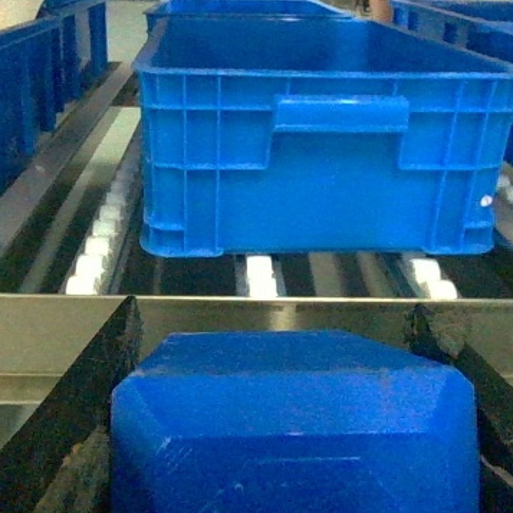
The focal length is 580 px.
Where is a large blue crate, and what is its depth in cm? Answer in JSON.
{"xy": [367, 124], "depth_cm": 44.0}
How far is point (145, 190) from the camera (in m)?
0.495
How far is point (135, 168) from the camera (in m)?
0.711
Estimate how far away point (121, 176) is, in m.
0.692
